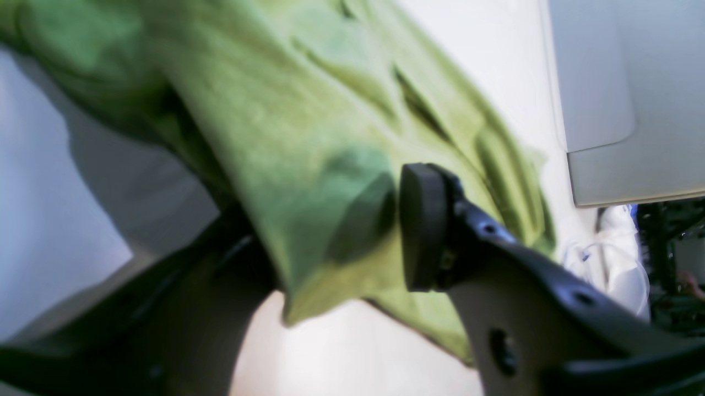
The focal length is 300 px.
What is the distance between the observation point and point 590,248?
0.572 meters

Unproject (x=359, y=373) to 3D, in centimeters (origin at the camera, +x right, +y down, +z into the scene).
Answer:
(0.0, 9.1, 15.8)

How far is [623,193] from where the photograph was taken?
50.8 centimetres

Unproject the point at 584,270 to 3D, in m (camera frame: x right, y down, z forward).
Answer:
(0.399, 0.123, 0.524)

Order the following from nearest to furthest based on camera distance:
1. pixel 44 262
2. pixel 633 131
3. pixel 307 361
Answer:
1. pixel 44 262
2. pixel 307 361
3. pixel 633 131

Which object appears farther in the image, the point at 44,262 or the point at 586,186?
the point at 586,186

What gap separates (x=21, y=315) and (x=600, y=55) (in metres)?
0.762

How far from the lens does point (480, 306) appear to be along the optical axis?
0.083 m

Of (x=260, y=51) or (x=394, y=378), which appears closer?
(x=260, y=51)

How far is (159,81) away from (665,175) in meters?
0.672

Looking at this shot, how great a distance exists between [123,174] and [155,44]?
0.046 m

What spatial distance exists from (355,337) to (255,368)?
0.054 metres

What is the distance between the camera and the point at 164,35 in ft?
0.327

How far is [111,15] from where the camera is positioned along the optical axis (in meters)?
0.097

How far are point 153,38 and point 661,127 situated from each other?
2.232 ft

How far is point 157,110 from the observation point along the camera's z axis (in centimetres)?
10.9

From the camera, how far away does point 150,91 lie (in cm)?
10.3

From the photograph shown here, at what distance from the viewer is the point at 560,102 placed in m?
0.575

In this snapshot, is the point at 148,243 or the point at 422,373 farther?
the point at 422,373

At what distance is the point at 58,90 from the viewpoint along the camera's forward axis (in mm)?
95

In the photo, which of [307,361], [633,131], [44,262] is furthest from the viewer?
[633,131]

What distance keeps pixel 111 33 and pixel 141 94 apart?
0.020 metres

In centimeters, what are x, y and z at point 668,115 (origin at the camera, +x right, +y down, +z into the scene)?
(49.9, -13.8, 47.2)
